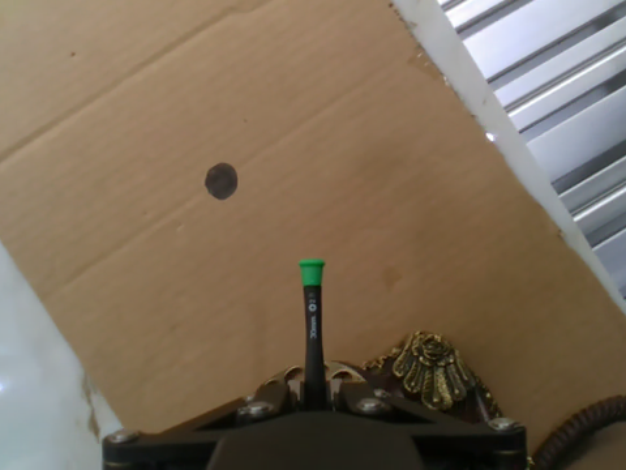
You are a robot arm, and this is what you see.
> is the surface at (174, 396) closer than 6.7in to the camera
Nope.
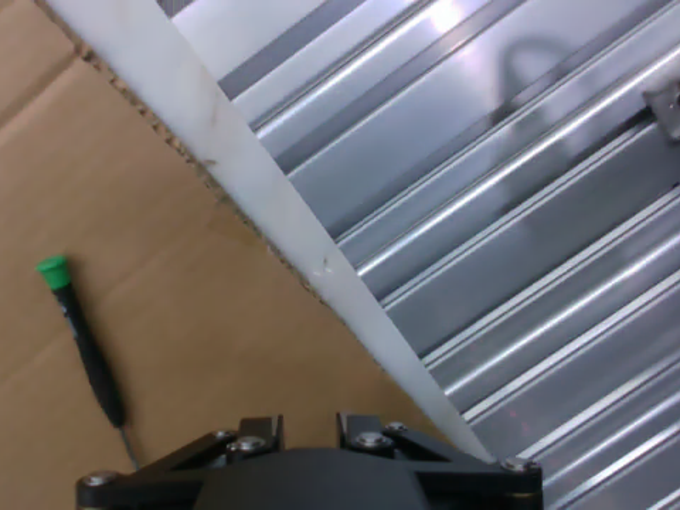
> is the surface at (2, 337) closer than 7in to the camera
Nope.
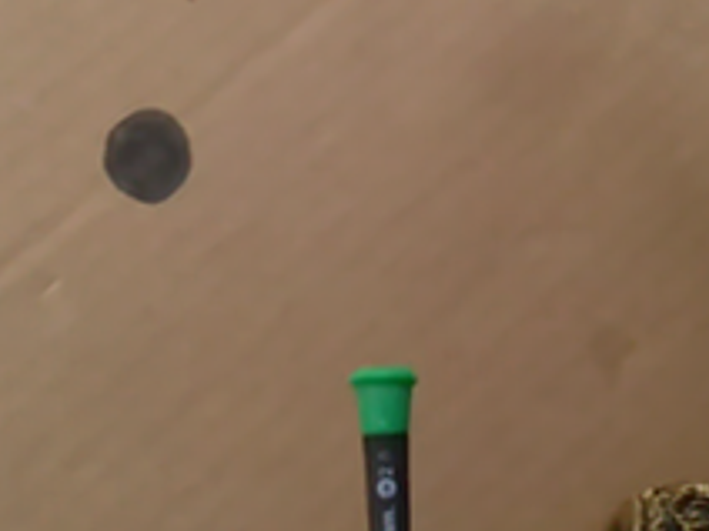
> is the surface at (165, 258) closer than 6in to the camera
Nope.
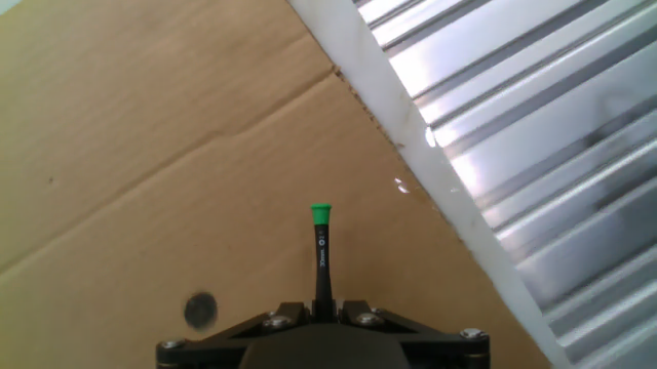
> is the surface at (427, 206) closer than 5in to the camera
Nope.
